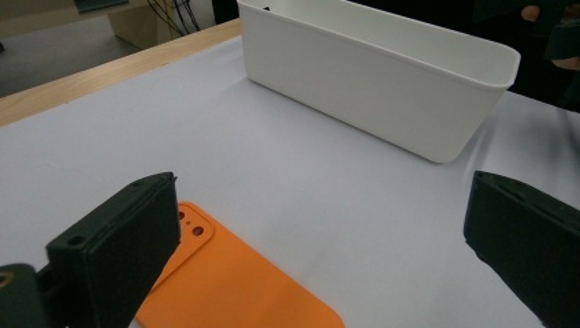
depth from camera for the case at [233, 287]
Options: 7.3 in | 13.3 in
7.3 in
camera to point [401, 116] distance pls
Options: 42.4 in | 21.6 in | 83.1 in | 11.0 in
11.0 in
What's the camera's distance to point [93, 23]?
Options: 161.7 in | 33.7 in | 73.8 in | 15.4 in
73.8 in
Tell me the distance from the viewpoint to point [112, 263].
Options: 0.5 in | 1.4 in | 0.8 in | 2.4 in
2.4 in
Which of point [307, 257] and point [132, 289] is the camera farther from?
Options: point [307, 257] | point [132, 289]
point [307, 257]
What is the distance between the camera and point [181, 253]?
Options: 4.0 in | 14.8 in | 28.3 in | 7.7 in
7.7 in
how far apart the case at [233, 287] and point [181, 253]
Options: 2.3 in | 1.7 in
1.7 in
